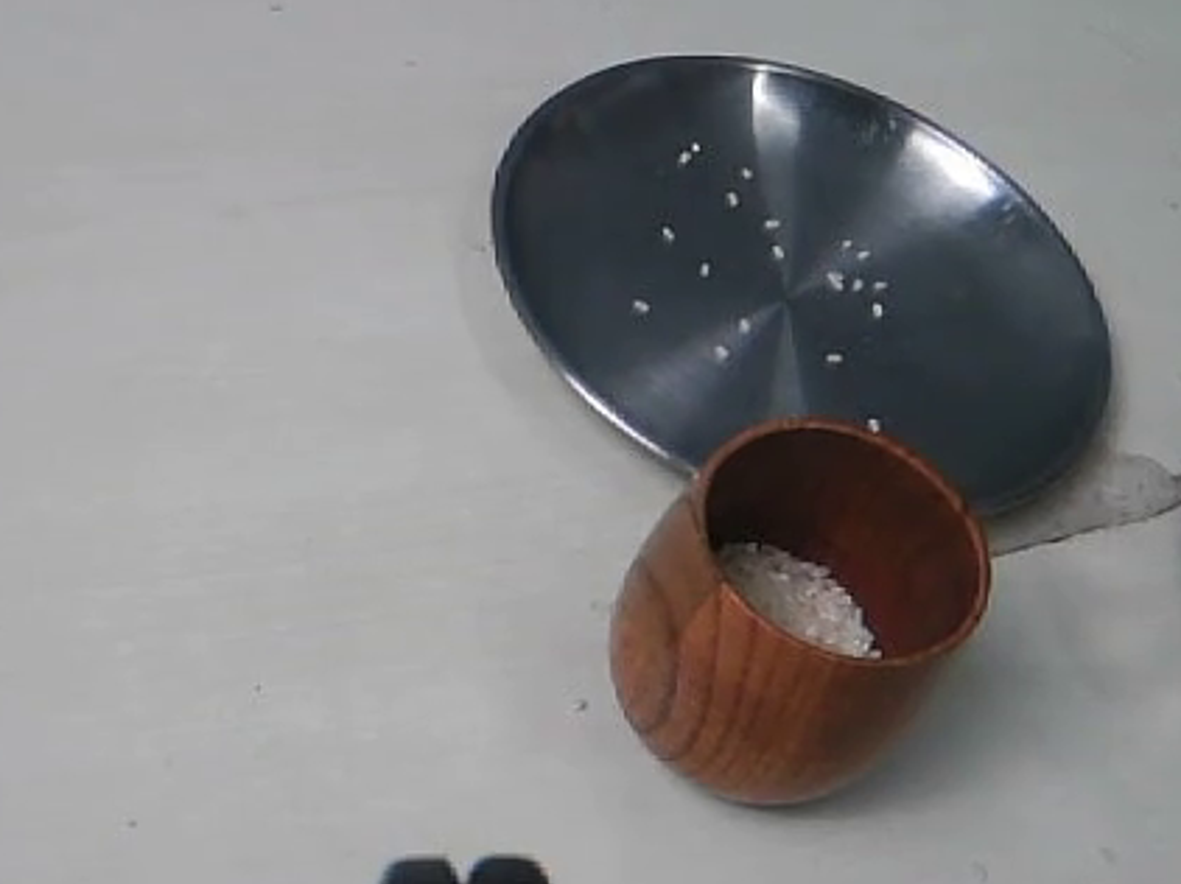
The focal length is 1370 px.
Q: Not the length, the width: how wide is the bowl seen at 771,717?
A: about 6.8 centimeters
